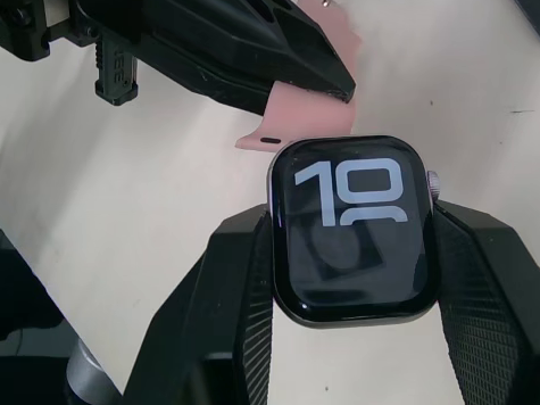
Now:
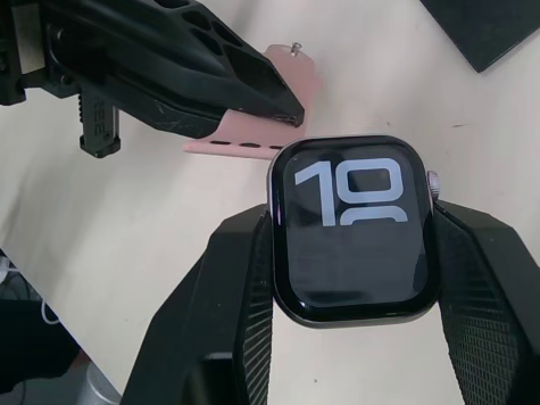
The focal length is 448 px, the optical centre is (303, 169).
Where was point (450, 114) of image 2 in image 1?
[509, 96]
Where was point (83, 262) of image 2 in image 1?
[73, 231]
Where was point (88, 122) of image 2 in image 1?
moved
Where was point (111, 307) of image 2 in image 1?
[103, 284]
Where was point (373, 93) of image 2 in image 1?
[416, 64]
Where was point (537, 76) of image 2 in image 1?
out of view
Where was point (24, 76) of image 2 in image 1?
moved
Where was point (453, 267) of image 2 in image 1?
on the gripper
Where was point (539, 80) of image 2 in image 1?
out of view
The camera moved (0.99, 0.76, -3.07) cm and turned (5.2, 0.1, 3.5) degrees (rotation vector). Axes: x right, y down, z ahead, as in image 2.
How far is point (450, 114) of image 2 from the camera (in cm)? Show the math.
Match in image 1: (509, 96)
Lens distortion: small
Corrected for the turn = (509, 96) rotated by (-5.2, -0.1, -3.5) degrees = (502, 125)
Shift in x = 502 − 450 = 52 px
Pixels from centre = 502 − 303 = 199 px
Depth = (focal length × move right − pixels from centre × move ahead) ÷ shift = (448 × 0.99 − 199 × (-3.07)) ÷ 52 = (443.52 − (-610.93)) ÷ 52 = 1054.45 ÷ 52 = 20.3 cm
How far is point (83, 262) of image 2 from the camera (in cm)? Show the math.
Match in image 1: (73, 231)
Lens distortion: small
Corrected for the turn = (73, 231) rotated by (-5.2, -0.1, -3.5) degrees = (73, 287)
Shift in y = 287 − 262 = 25 px
Pixels from centre = 287 − 169 = 118 px
Depth = (focal length × move down − pixels from centre × move ahead) ÷ shift = (448 × 0.76 − 118 × (-3.07)) ÷ 25 = (340.48 − (-362.26)) ÷ 25 = 702.74 ÷ 25 = 28.1 cm
